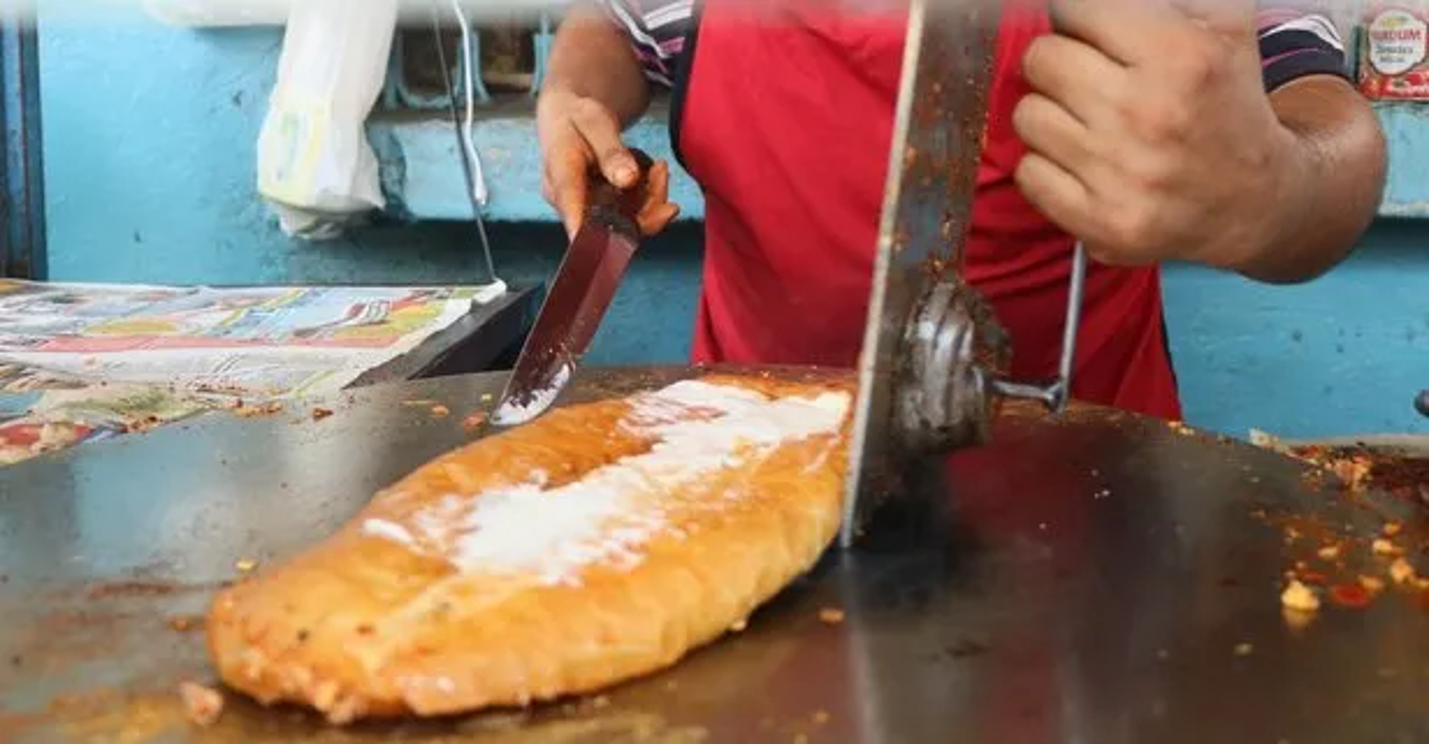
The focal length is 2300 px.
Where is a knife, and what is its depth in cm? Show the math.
Position in the image: (576, 297)
Opposite edges: (513, 425), (643, 154)
Span in the image = √((643 - 513)² + (425 - 154)²) = 301 px
Actual span ≈ 17.1 cm
Depth = focal length × actual span / span in the image = 2300 × 17.1 / 301 = 130.7 cm
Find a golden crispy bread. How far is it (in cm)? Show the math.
Position in the image: (550, 557)
Opposite edges: (221, 673), (843, 450)
Span in the image = √((843 - 221)² + (673 - 450)²) = 661 px
Actual span ≈ 28.5 cm
Depth = focal length × actual span / span in the image = 2300 × 28.5 / 661 = 99.2 cm
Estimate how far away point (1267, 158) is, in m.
1.134
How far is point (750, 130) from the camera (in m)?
1.563
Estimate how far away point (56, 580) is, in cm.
105.1
